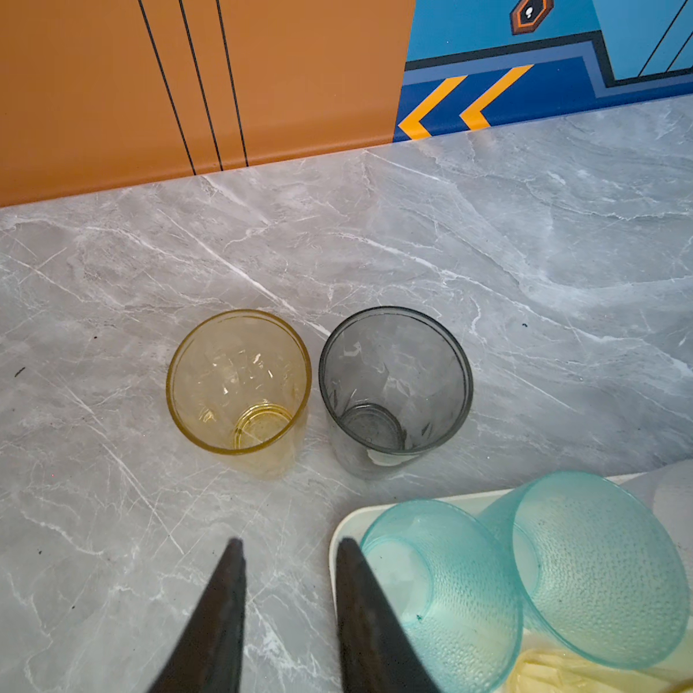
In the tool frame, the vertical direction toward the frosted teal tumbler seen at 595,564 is down.
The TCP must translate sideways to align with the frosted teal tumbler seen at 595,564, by 14.9 cm right.
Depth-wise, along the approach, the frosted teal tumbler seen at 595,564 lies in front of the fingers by 5.9 cm.
